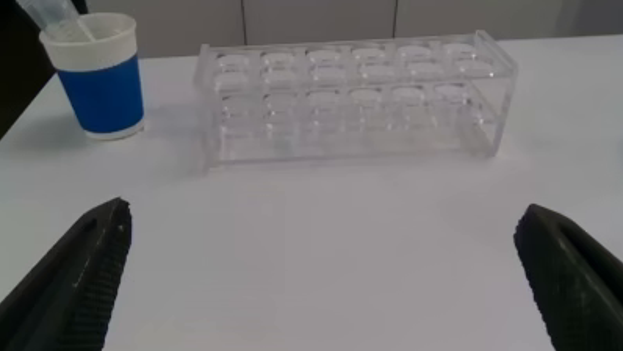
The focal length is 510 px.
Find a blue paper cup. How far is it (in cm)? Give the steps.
Location: (94, 65)
Edge pixels: (82, 18), (130, 134)
Apparent size = √((130 - 82)² + (134 - 18)²) = 126 px
Real size ≈ 10.6 cm
Depth = focal length × real size / apparent size = 510 × 10.6 / 126 = 42.9 cm
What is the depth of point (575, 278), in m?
0.095
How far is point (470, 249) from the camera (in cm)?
32.7
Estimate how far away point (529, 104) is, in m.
0.473
